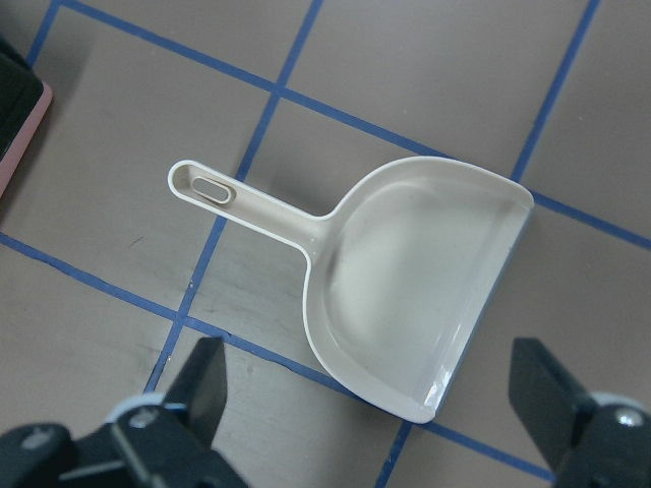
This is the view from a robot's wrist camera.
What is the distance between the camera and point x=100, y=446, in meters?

0.099 m

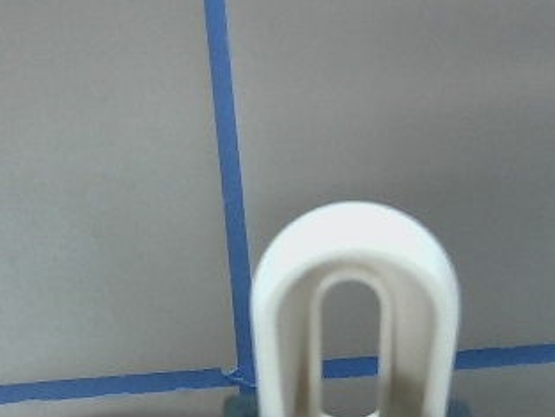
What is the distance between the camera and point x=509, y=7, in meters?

0.403 m

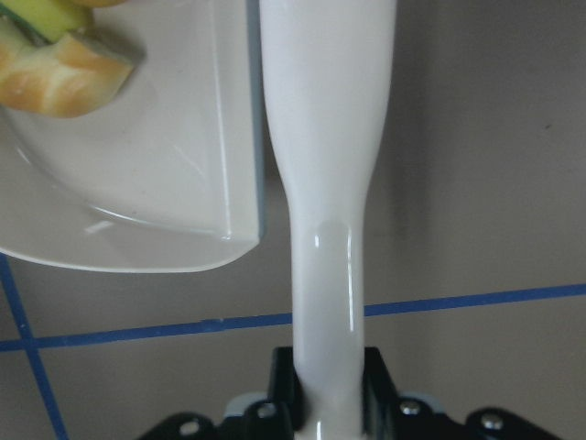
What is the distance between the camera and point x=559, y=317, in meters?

0.342 m

